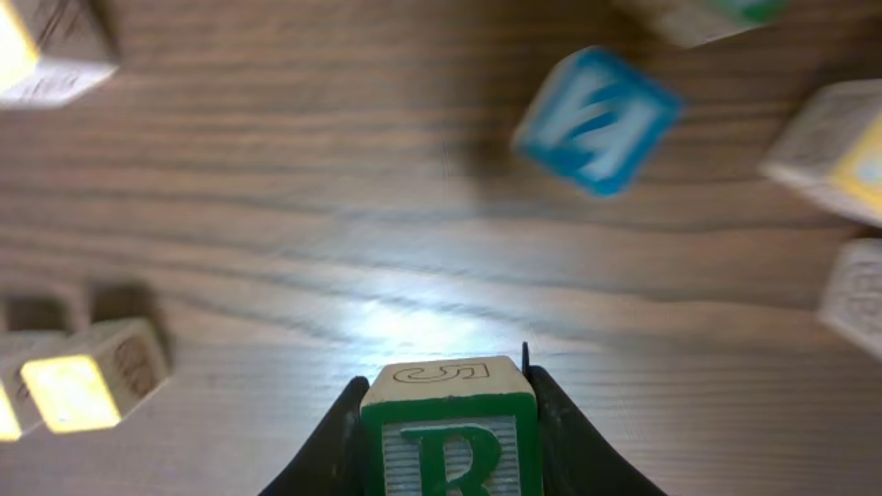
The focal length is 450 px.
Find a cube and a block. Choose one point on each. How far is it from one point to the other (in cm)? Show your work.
Cube: at (99, 376), depth: about 16.0 cm
Block: at (601, 116), depth: about 11.6 cm
Difference across the image: about 18.3 cm
Depth difference = 16.0 - 11.6 = 4.4 cm
Distance = sqrt(difference across the image^2 + depth difference^2) = sqrt(18.3^2 + 4.4^2) = 18.8 cm
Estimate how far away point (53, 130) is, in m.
0.165
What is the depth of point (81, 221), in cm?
17.5
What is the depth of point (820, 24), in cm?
13.1
